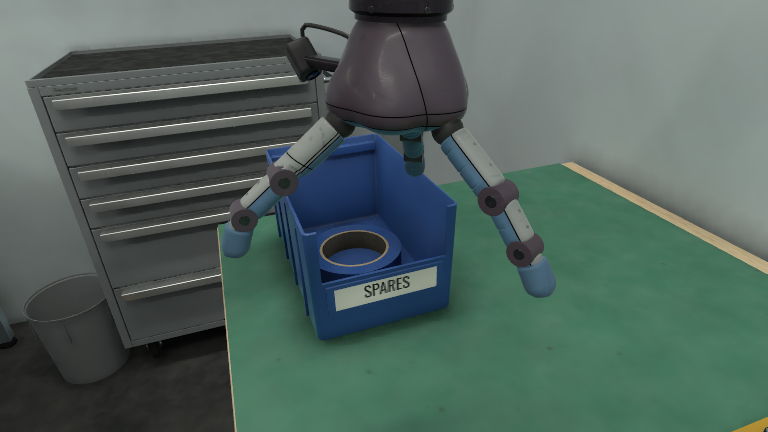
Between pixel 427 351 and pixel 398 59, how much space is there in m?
0.294

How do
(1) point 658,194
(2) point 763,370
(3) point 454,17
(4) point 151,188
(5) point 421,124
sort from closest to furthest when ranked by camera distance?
(5) point 421,124 → (2) point 763,370 → (1) point 658,194 → (3) point 454,17 → (4) point 151,188

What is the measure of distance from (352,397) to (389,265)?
16.7 centimetres

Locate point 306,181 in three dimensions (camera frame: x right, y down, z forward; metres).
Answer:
(-0.103, -0.046, 0.642)

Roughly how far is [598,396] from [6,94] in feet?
5.811

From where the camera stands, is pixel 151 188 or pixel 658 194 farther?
pixel 151 188

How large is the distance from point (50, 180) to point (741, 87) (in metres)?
1.848

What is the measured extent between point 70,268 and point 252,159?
0.949 m

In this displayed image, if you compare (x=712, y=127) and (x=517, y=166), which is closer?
(x=712, y=127)

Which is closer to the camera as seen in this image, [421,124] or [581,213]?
[421,124]

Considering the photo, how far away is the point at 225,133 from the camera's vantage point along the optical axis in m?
1.273

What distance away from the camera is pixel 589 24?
2.549ft

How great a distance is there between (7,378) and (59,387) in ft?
0.646

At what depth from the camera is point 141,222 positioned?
1302 millimetres

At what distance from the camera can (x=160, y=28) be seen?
151.9cm

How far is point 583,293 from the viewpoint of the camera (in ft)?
1.736

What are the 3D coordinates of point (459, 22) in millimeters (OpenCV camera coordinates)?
(184, -470, 1173)

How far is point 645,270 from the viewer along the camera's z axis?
0.563m

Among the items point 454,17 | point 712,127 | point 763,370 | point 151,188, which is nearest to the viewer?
point 763,370

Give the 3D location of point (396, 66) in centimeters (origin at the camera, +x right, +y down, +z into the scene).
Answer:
(0.7, -8.1, 26.1)

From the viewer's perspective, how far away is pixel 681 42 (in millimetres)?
632

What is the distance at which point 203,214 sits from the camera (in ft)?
4.368

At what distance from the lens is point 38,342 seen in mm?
1674
